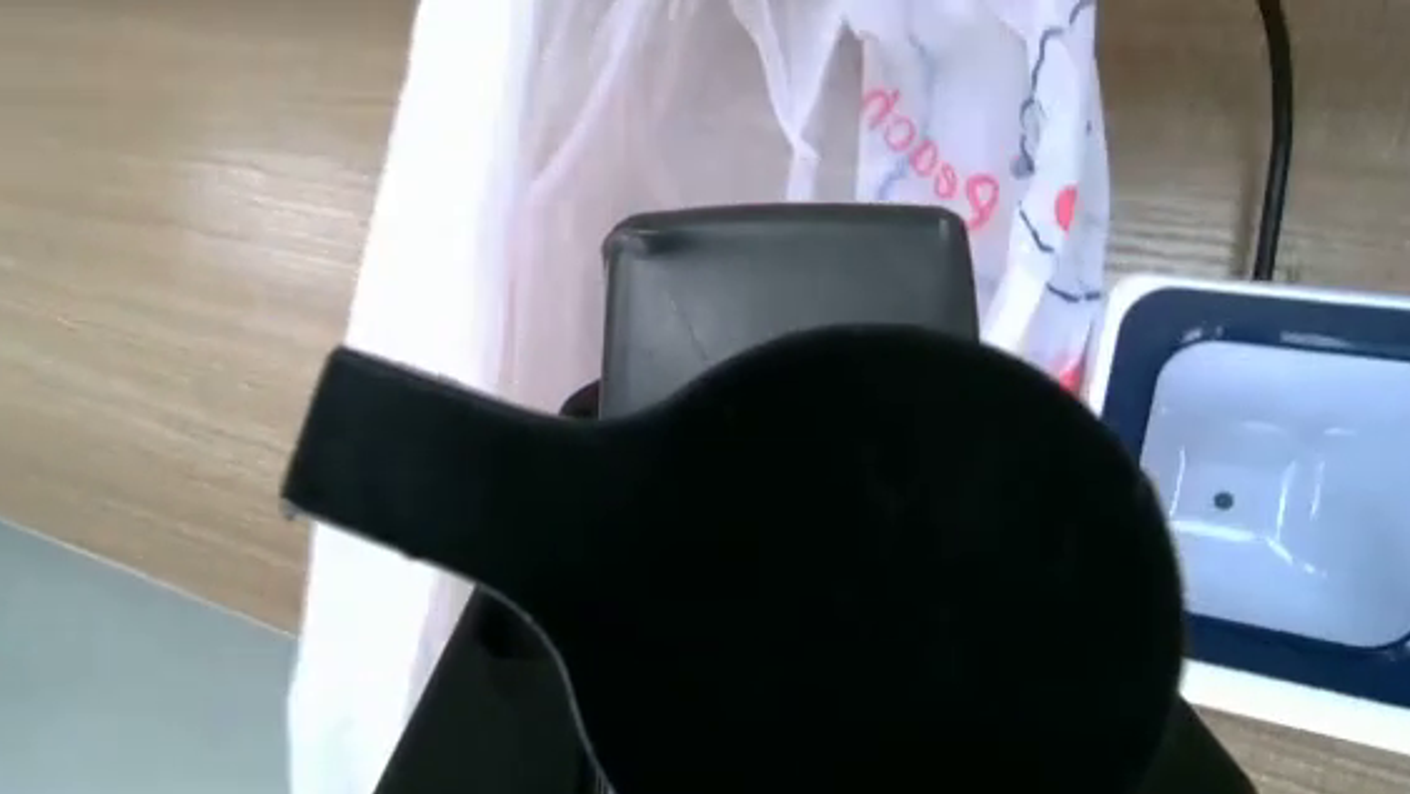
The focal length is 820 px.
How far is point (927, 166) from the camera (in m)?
0.289
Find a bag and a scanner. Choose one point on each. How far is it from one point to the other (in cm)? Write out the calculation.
Bag: at (604, 174), depth ≈ 30.3 cm
Scanner: at (1286, 502), depth ≈ 19.7 cm
Offset across the image ≈ 20.9 cm
Depth offset = 30.3 - 19.7 = 10.6 cm
Total distance = √(offset across the image² + depth offset²) = √(20.9² + 10.6²) = 23.4 cm
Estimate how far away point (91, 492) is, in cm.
41.7
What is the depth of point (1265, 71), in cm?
26.4
